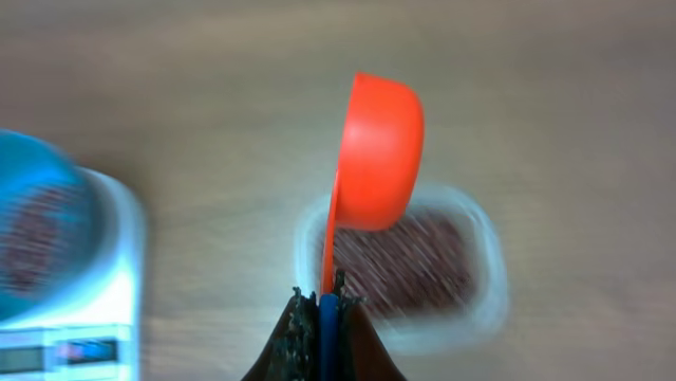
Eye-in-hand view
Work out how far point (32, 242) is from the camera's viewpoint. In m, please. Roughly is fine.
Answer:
about 0.34m
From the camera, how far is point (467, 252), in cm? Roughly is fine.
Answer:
about 31cm
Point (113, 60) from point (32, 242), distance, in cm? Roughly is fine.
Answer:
about 25cm
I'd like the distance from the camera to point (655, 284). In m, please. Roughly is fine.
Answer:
about 0.32m
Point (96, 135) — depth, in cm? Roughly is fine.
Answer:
about 42cm
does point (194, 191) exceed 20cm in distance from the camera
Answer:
yes
